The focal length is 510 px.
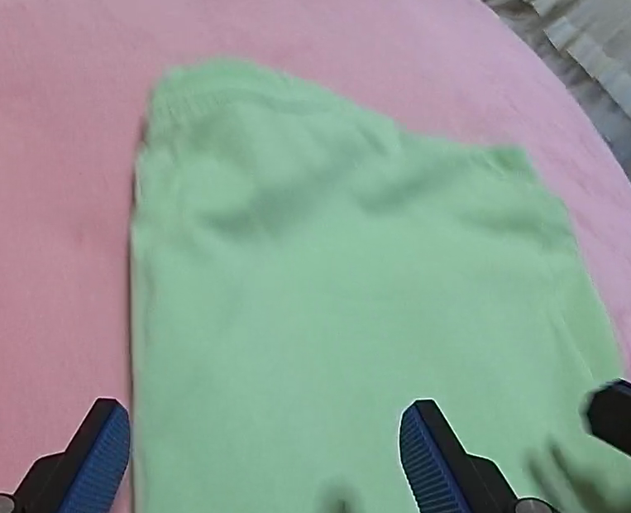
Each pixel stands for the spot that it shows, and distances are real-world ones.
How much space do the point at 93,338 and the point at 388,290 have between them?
4.39 inches

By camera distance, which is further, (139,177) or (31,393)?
(139,177)

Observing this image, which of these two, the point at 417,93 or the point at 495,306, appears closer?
the point at 495,306

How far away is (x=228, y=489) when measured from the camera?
5.04 inches

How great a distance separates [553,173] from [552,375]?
9.22 inches

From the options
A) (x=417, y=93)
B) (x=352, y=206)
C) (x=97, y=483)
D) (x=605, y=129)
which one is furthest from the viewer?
(x=605, y=129)

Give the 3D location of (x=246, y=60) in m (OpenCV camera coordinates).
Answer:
(-0.041, -0.122, 0.298)

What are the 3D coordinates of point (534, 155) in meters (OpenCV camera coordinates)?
(0.183, -0.084, 0.391)

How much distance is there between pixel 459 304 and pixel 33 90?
22.0 cm

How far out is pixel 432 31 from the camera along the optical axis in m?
0.49

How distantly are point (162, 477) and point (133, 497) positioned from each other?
10mm

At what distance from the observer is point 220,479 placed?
5.09 inches

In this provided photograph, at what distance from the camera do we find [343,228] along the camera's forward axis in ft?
0.68

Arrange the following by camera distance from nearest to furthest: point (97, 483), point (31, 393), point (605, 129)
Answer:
point (97, 483), point (31, 393), point (605, 129)

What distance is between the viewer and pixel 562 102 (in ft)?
1.78

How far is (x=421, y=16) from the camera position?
1.685 feet

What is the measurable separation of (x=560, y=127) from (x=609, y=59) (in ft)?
2.26

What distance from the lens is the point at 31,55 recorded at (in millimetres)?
226

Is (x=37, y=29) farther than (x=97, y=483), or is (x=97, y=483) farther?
(x=37, y=29)

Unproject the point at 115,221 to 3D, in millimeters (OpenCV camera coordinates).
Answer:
(-75, -14, 182)

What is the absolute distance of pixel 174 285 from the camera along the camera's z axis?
0.535 ft

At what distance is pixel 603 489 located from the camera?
0.18 meters

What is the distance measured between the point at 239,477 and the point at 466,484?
0.07 m
